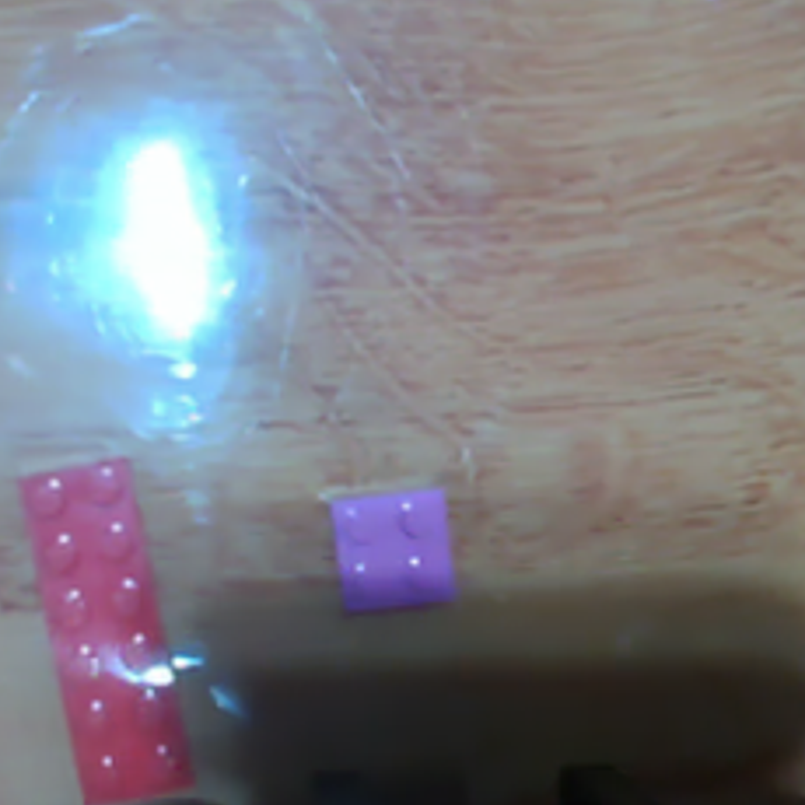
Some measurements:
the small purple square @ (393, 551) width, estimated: 1.6cm.
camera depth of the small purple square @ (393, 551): 22.7cm.
